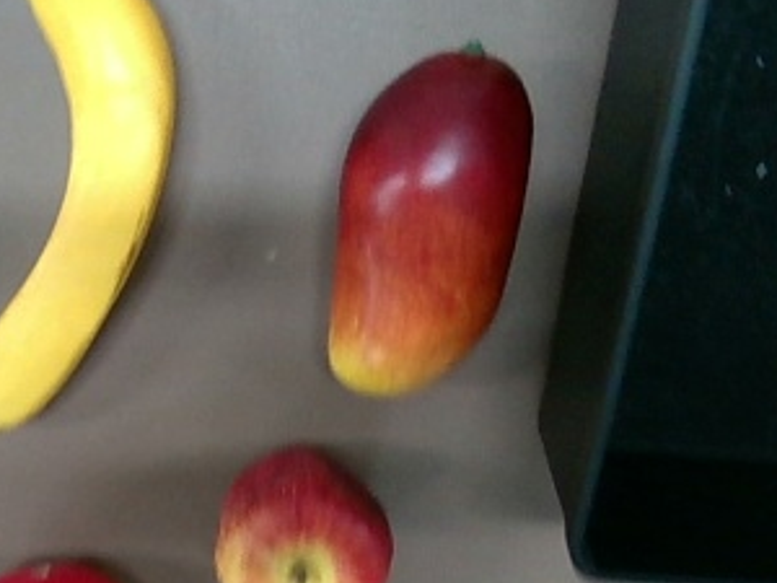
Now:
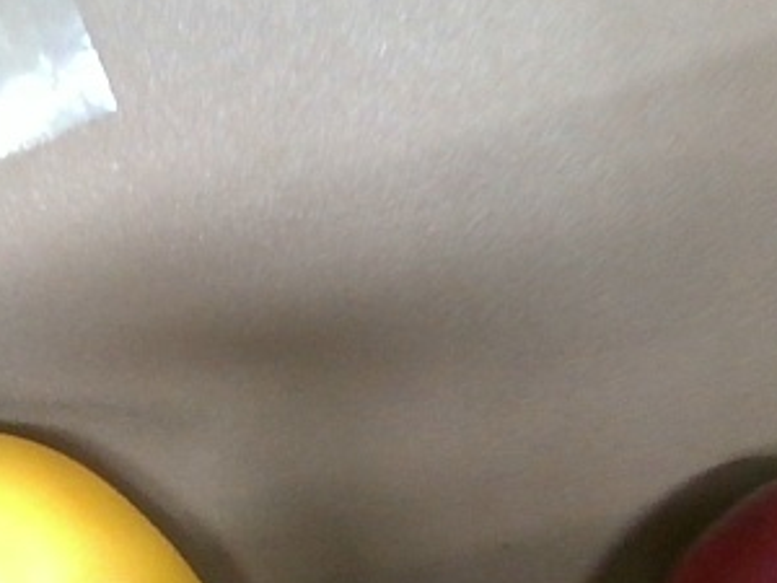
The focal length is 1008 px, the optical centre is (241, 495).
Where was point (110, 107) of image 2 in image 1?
out of view
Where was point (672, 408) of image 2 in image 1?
[414, 23]
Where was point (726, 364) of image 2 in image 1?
[444, 6]
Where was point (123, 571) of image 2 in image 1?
[133, 15]
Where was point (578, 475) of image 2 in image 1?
[362, 48]
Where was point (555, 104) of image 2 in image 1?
out of view
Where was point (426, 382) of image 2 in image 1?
out of view
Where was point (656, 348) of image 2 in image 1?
out of view
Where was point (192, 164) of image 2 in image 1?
out of view
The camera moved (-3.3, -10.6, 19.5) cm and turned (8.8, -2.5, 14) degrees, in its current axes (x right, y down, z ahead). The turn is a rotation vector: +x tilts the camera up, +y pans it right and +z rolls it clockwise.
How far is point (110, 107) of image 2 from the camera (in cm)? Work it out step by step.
In image 1: out of view, so can't triangulate
Depth ≈ 15.8 cm
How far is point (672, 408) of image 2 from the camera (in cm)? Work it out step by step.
In image 1: (414, 23)
Lens distortion: small
With the camera's turn undone = (414, 23) rotated by (-8.8, 2.5, -14) degrees = (352, 166)
Disparity in x = 352 - 672 = -320 px
Pixels from centre = 352 - 241 = 111 px
Depth = (focal length × move right - pixels from centre × move ahead) / disparity = (1008 × (-3.3) - 111 × 19.5) / (-320) = (-3326.4 - 2164.5) / (-320) = -5490.9 / (-320) = 17.2 cm
